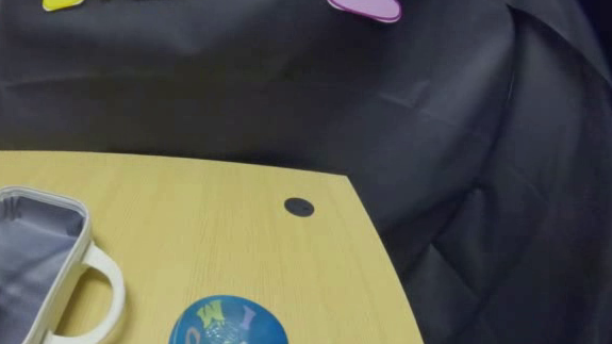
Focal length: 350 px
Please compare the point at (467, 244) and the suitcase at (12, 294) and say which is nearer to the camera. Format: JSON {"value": "suitcase at (12, 294)"}
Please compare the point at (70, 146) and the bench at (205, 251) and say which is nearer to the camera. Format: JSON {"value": "bench at (205, 251)"}
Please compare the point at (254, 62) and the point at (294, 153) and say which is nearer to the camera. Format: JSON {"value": "point at (254, 62)"}
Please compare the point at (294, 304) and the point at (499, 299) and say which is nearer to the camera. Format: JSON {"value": "point at (294, 304)"}
